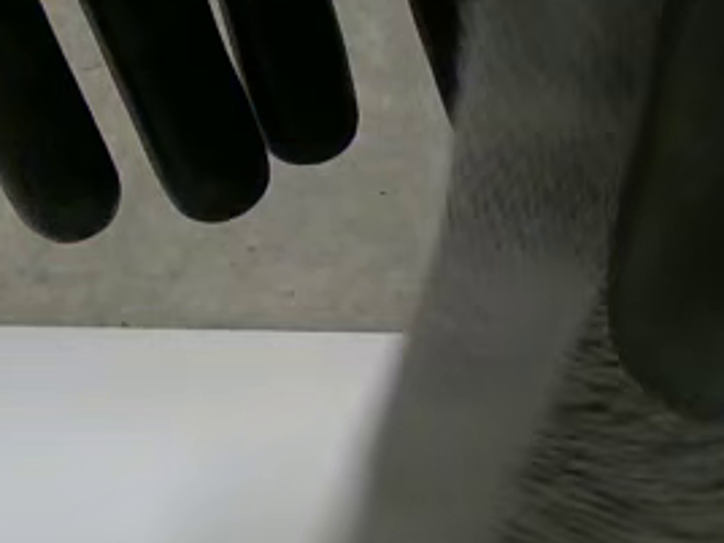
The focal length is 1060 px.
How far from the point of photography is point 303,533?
41.2cm

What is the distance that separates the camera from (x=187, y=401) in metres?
0.536

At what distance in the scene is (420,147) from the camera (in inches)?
25.39

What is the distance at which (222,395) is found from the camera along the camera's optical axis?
0.547m

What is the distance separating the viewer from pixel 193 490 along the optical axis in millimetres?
442

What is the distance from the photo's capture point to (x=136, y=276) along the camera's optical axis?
632mm

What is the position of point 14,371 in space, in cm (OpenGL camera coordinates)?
(-18.0, -5.2, -55.7)

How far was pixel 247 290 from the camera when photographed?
0.646 m

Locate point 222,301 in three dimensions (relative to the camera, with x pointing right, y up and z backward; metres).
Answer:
(-0.083, -0.018, -0.644)

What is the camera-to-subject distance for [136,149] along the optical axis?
2.026ft

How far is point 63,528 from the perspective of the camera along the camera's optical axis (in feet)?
1.331
